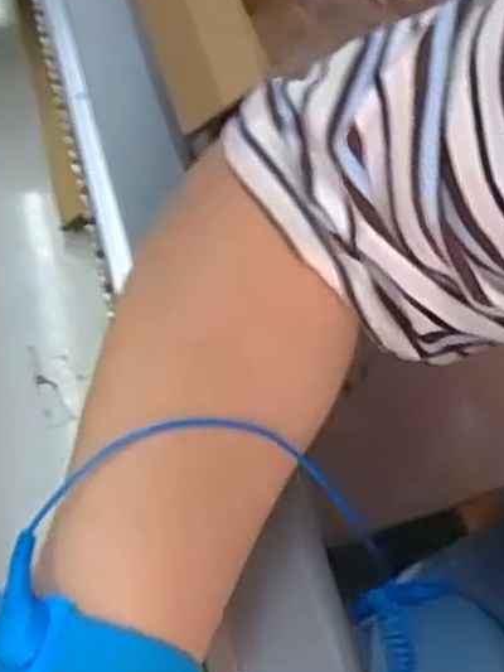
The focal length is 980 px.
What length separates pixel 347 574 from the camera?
1.092 metres

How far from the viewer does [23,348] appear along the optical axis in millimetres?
512

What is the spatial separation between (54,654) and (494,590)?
27.0 centimetres

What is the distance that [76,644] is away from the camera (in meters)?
0.252

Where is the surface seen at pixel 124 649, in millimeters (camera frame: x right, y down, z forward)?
(-33, 80, 254)

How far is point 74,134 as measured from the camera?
0.458 meters

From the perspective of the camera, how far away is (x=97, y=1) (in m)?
0.488

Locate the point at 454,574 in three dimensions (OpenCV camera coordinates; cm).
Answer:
(9.6, 11.4, 48.9)

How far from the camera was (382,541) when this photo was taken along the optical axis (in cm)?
110.2

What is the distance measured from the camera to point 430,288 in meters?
0.318

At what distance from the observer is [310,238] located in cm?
32.3

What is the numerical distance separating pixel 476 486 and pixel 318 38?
56.9 centimetres

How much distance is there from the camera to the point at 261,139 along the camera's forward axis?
32.6 cm

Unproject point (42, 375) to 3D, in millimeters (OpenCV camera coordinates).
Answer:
(-110, 20, 507)
